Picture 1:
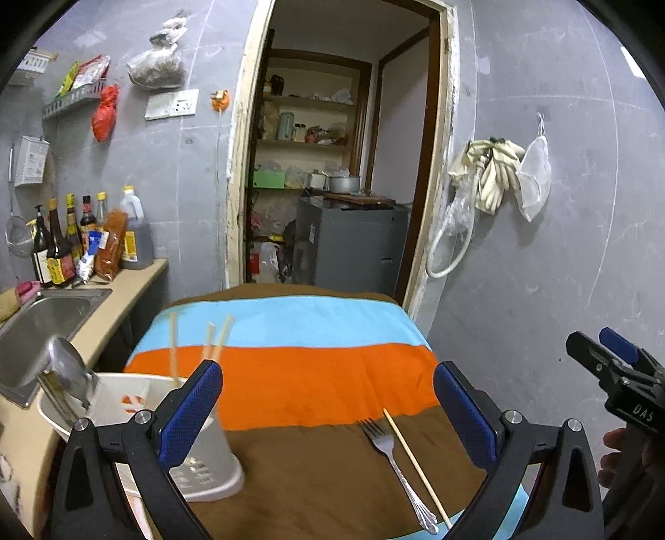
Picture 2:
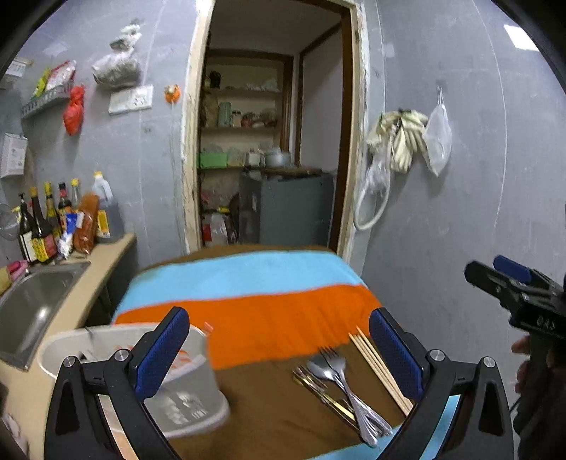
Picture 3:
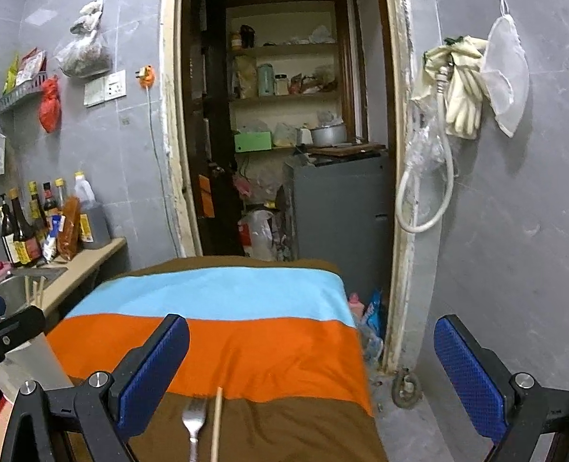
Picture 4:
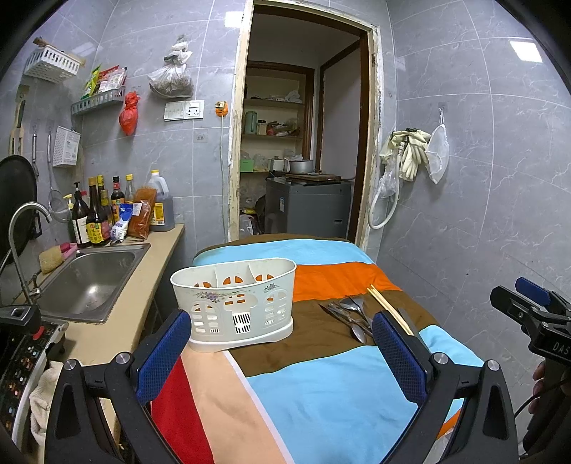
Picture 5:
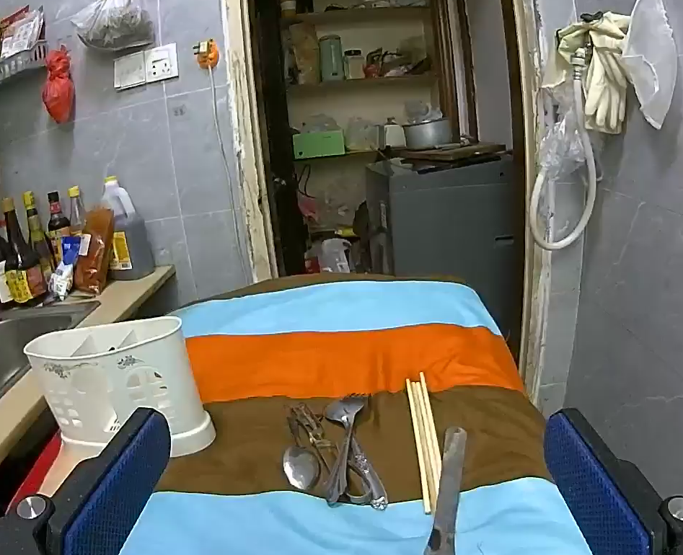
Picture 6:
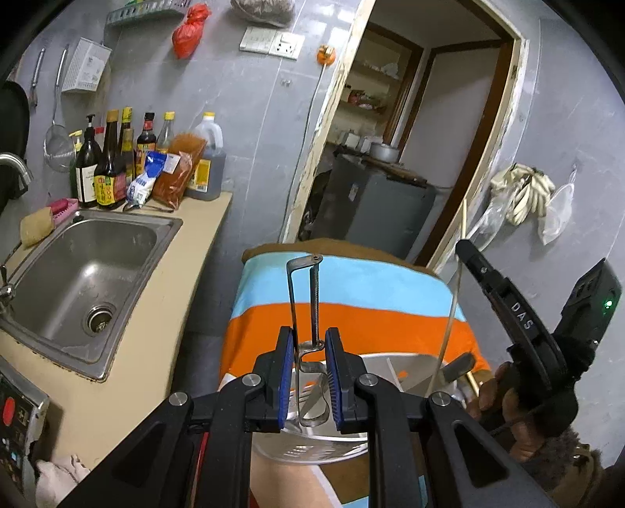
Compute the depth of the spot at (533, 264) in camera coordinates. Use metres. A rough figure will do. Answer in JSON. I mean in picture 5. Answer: {"answer_m": 1.11}
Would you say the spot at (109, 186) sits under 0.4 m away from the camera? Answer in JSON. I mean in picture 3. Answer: {"answer": false}
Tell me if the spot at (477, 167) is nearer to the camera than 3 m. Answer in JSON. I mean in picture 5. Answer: {"answer": true}
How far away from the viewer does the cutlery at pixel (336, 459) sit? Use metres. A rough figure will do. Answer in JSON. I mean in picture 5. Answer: {"answer_m": 0.37}
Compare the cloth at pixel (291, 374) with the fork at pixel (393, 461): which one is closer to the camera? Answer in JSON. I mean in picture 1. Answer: {"answer": "fork"}
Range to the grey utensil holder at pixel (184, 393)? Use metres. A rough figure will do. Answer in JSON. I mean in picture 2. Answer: {"answer_m": 0.14}
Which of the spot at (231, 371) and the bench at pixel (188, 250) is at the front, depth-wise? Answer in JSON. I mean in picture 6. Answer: {"answer": "spot at (231, 371)"}
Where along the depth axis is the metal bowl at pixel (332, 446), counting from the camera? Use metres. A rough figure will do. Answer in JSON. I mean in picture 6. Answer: {"answer_m": 0.15}
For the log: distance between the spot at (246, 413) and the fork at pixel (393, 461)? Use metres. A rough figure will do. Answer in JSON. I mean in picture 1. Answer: {"answer_m": 0.19}
